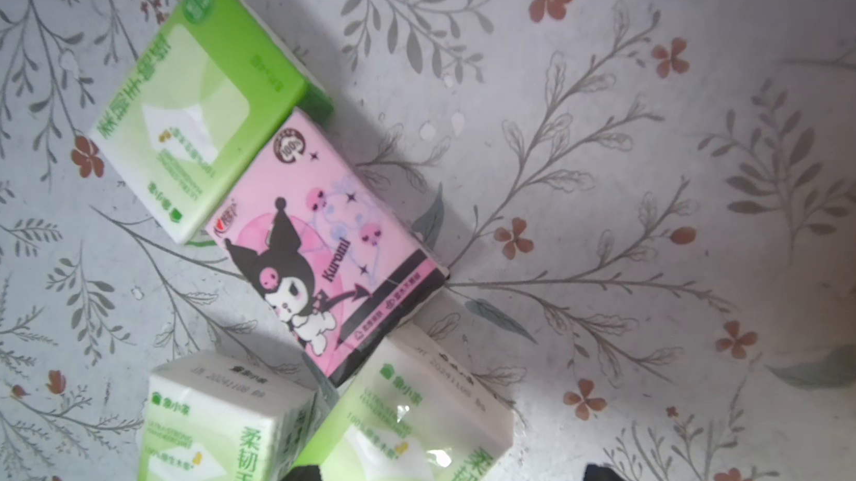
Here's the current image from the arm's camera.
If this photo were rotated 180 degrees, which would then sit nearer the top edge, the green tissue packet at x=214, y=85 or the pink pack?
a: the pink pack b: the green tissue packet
a
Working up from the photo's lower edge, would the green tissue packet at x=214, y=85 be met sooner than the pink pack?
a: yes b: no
b
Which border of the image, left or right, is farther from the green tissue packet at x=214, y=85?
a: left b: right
b
